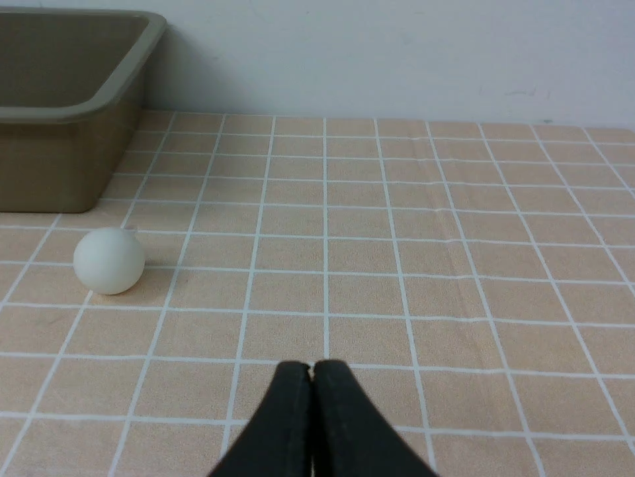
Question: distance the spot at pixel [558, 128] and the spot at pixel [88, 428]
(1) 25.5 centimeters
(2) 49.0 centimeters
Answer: 2

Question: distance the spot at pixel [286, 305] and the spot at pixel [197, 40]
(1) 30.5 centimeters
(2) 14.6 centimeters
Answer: 1

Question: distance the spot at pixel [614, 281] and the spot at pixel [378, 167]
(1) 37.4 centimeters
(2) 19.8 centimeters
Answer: 2

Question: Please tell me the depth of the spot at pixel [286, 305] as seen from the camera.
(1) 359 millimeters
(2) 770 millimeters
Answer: 1

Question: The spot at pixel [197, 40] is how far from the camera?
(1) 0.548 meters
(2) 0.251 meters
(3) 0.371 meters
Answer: 1

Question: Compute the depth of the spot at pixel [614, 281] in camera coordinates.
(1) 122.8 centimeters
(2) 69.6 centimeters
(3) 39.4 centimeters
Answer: 3

